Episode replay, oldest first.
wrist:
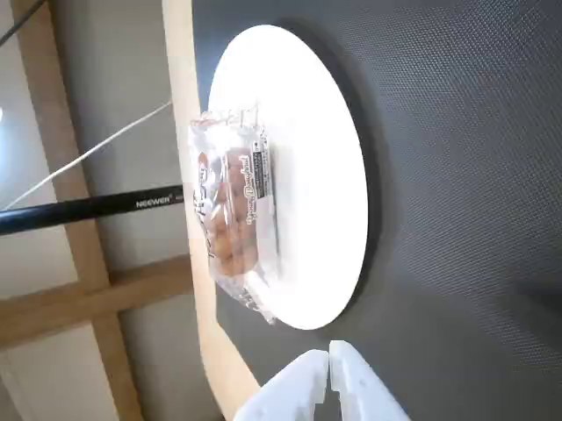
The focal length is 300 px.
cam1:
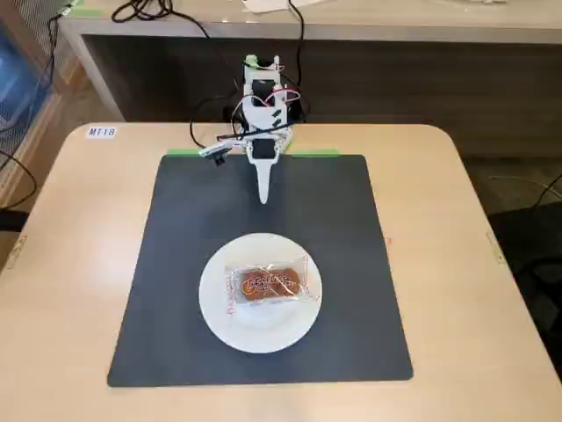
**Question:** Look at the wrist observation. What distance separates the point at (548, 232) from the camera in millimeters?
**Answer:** 89

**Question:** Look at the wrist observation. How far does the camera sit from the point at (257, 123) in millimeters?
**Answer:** 176

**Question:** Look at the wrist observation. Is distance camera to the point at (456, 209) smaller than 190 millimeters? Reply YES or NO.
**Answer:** YES.

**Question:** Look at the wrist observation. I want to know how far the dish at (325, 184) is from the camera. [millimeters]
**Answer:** 151

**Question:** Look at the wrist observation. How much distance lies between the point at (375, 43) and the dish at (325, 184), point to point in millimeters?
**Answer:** 60

